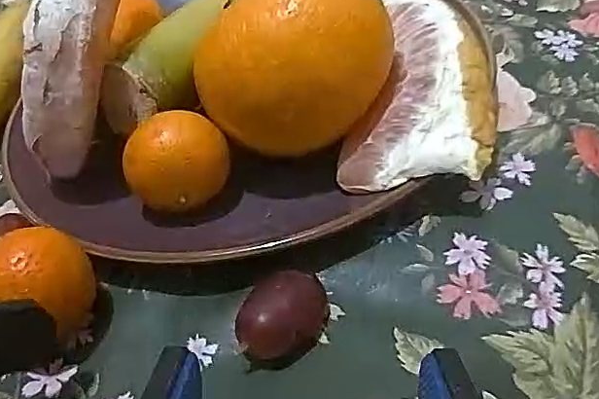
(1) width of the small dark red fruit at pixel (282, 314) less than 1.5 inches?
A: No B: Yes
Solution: B
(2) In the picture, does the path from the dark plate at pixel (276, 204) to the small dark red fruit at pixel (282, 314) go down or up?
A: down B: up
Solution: A
